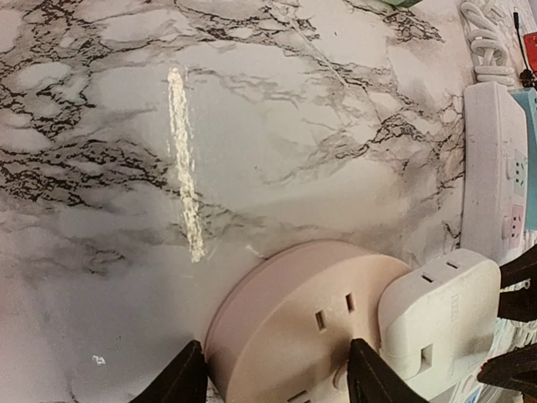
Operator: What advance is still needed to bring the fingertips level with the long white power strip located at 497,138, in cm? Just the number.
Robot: 9
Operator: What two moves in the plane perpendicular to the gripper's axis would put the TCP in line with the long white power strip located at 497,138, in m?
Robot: right by 0.15 and up by 0.07
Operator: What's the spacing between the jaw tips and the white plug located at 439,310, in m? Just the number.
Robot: 0.06
